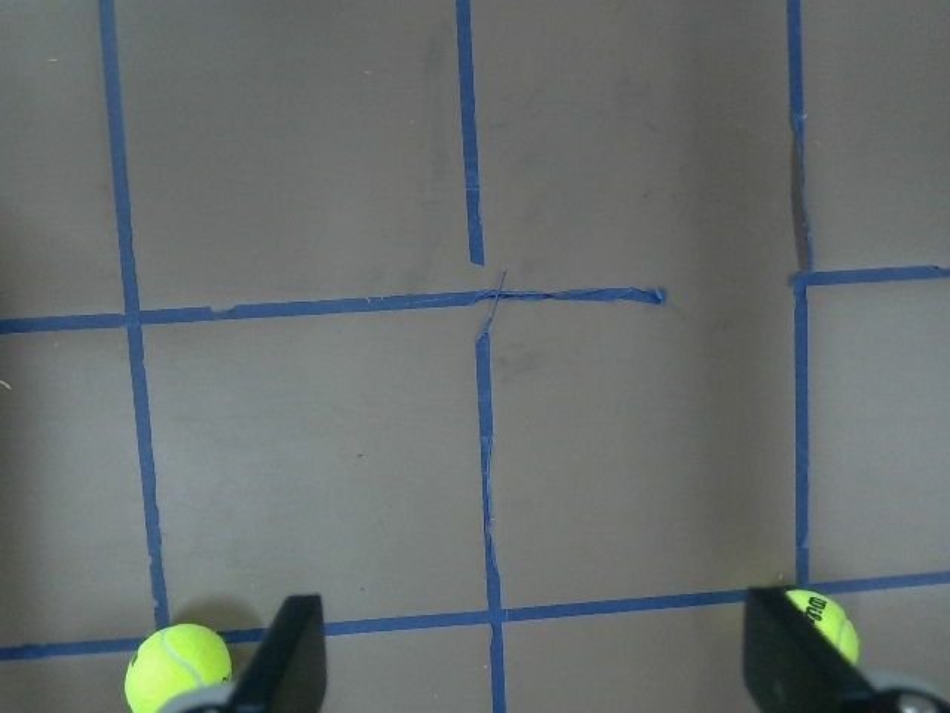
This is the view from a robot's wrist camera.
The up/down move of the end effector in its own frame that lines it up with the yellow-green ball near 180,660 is 17.1 centimetres down.
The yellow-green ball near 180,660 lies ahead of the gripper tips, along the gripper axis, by 27.5 centimetres.
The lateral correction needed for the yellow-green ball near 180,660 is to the left.
